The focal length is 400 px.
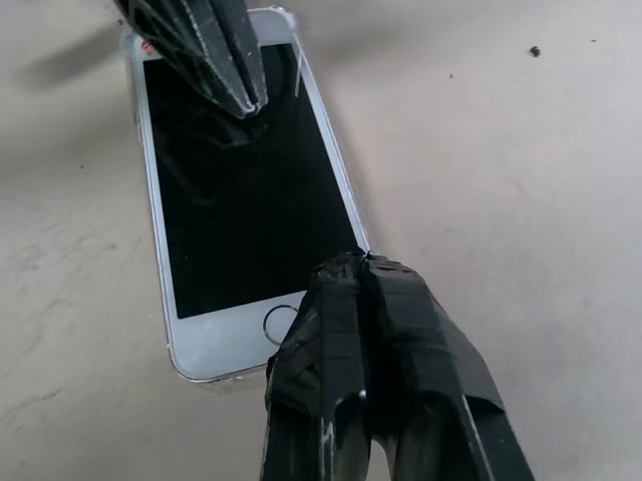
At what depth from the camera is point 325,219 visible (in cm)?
11.3

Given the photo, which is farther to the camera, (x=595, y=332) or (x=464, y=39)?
(x=464, y=39)

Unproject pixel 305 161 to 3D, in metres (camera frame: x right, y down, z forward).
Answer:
(-0.003, -0.023, 0.118)

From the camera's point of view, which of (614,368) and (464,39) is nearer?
(614,368)

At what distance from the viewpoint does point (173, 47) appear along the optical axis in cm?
10.4

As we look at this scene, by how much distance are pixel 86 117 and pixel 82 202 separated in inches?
1.18

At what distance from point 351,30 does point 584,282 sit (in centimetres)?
11.0

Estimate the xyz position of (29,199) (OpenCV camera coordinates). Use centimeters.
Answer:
(-8.5, -1.2, 11.6)

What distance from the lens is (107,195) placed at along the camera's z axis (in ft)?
0.38

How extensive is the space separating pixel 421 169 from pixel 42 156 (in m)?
0.12

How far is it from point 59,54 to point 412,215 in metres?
0.13

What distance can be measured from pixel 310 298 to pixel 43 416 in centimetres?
7.8

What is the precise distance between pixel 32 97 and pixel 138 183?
0.165 ft

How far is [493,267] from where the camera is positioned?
4.40 inches

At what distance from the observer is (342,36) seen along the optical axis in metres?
0.14

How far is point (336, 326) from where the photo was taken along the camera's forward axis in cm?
6.5

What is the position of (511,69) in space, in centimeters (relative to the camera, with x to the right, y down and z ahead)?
(6.7, -5.9, 13.5)

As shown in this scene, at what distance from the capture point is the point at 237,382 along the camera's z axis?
0.327 ft

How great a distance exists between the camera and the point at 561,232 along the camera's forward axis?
0.379 ft

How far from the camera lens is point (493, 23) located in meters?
0.14
